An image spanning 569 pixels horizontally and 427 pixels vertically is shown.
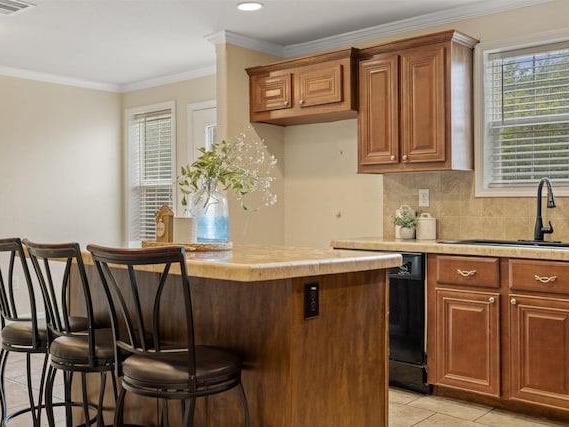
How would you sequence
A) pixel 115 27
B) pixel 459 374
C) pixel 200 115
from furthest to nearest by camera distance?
1. pixel 200 115
2. pixel 115 27
3. pixel 459 374

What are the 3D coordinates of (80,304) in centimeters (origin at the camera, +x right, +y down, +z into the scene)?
(-103, 46, 317)

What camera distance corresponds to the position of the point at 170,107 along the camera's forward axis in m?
6.42

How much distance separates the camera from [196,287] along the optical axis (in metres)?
2.46

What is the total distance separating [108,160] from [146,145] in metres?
0.46

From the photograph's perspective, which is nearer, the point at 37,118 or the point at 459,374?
the point at 459,374

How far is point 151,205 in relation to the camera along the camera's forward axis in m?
6.78

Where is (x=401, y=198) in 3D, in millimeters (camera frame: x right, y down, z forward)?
(844, -108, 4518)

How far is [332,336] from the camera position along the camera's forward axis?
226cm

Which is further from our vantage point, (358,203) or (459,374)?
(358,203)

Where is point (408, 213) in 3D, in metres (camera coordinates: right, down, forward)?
(0.86, 0.00, 4.34)

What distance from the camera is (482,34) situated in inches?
162

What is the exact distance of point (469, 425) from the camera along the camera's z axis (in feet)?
10.7

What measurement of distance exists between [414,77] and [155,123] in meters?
3.39

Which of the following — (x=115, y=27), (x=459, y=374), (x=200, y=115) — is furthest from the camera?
(x=200, y=115)

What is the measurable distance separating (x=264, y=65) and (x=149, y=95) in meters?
2.10

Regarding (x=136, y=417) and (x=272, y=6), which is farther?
(x=272, y=6)

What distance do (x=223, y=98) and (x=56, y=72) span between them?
7.39 ft

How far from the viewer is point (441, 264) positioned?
11.9 feet

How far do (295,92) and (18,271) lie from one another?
3.40 meters

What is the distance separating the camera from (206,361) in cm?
209

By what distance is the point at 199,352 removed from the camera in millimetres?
2191

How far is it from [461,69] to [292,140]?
166 cm
